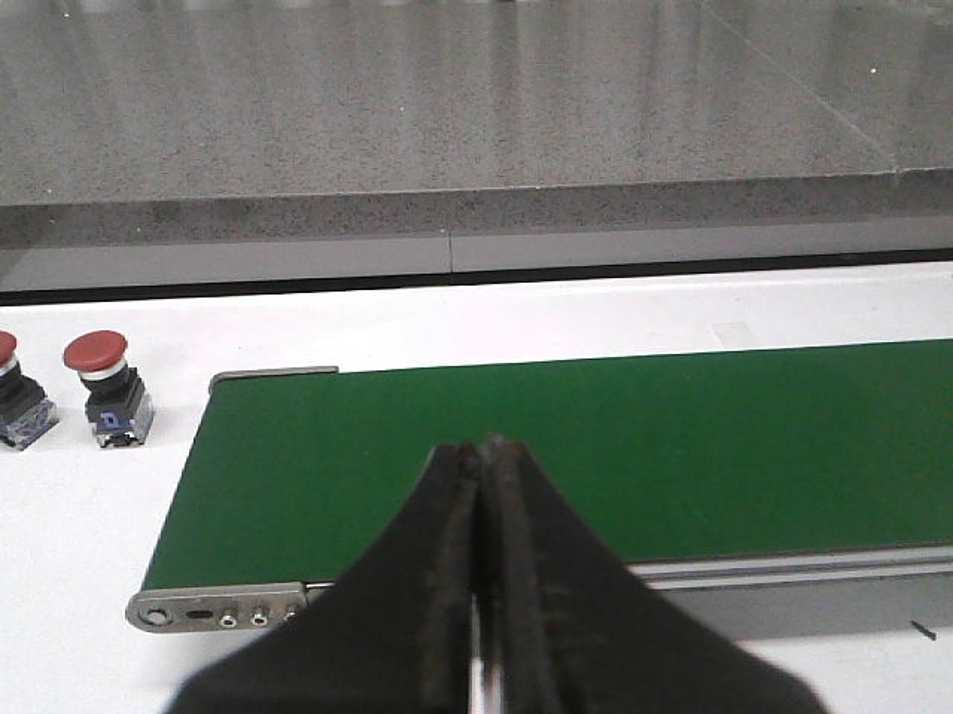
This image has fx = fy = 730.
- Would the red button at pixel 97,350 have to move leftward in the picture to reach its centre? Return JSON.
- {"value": "no"}
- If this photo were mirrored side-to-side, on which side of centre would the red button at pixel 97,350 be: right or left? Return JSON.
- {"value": "right"}
